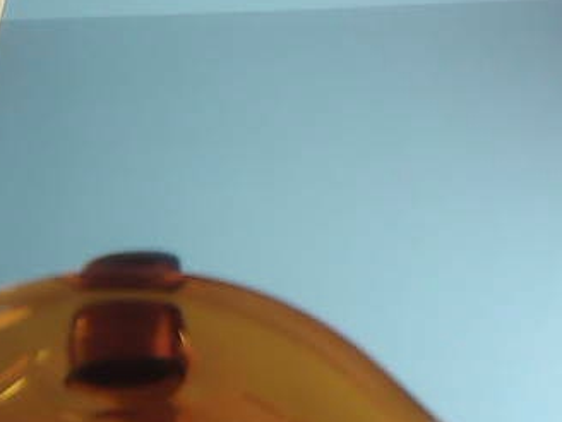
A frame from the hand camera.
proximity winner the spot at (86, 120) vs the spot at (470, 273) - the spot at (470, 273)
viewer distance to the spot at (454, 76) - 2.39 meters
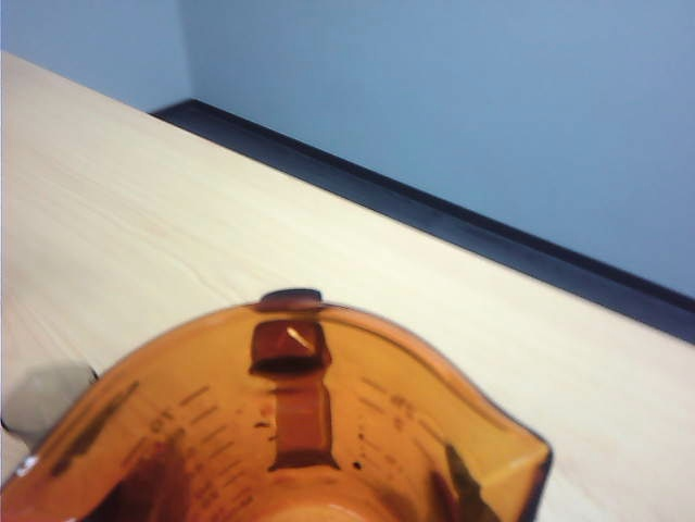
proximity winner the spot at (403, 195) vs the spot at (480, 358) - the spot at (480, 358)
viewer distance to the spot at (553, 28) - 1.40 meters
